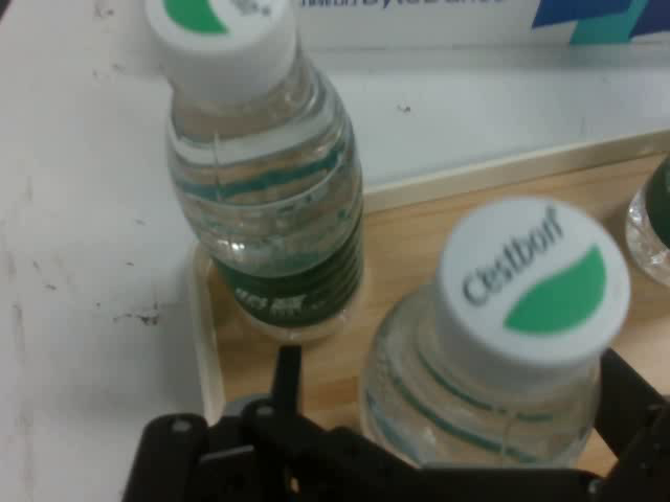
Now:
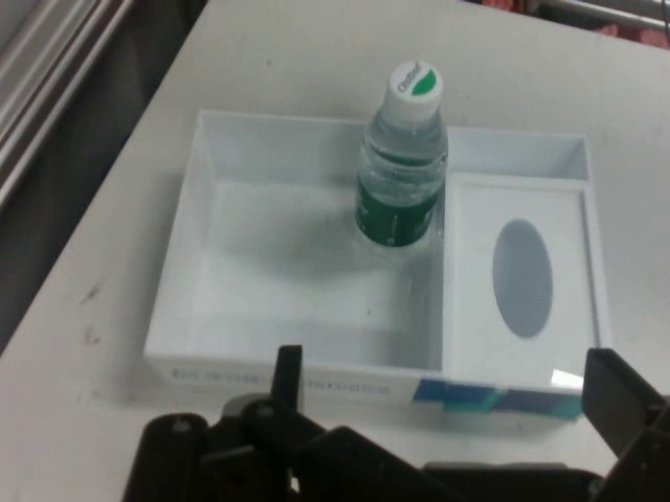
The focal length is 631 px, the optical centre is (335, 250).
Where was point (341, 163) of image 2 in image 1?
out of view
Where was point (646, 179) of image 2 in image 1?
out of view
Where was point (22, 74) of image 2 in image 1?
out of view
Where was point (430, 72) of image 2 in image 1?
out of view
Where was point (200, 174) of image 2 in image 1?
out of view
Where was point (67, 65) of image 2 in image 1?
out of view
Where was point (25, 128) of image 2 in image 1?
out of view
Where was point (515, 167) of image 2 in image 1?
out of view
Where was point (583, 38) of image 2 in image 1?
out of view
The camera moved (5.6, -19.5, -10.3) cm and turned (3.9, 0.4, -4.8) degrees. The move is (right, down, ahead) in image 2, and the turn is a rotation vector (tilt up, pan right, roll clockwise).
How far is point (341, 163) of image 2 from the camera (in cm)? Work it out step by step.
In image 1: out of view, so can't triangulate
Depth by eye ≈ 53.5 cm
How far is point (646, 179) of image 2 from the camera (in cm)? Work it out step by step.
In image 1: out of view, so can't triangulate
Depth by eye ≈ 55.7 cm
